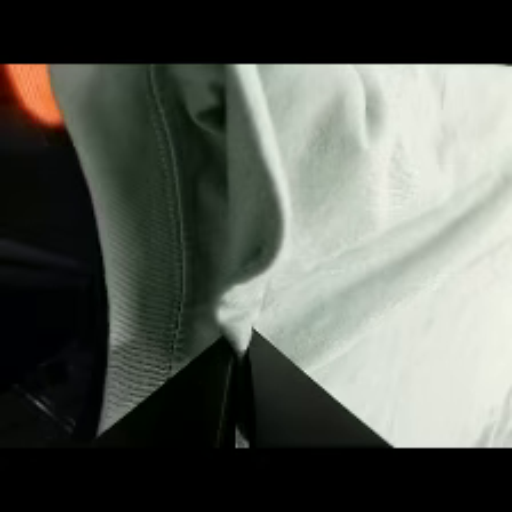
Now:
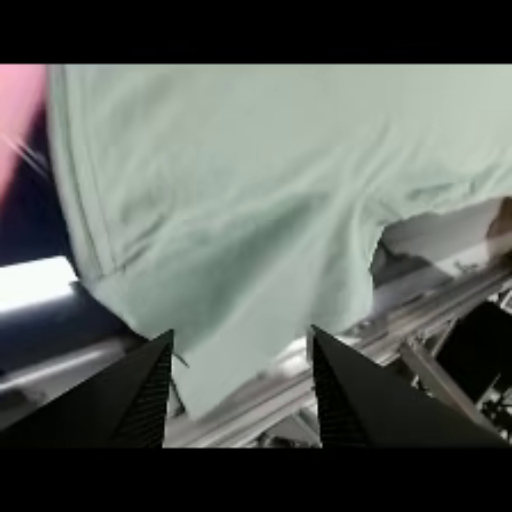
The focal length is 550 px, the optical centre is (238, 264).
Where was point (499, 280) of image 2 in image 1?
out of view
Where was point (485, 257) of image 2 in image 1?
out of view
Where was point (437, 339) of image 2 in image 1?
out of view
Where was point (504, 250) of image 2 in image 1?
out of view
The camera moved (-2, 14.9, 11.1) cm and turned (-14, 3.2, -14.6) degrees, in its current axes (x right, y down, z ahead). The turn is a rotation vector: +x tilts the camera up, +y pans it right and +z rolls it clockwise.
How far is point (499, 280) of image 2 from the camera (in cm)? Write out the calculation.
Match in image 1: out of view, so can't triangulate
Depth: about 72.9 cm
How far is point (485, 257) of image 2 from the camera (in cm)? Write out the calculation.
Match in image 1: out of view, so can't triangulate
Depth: about 63.0 cm
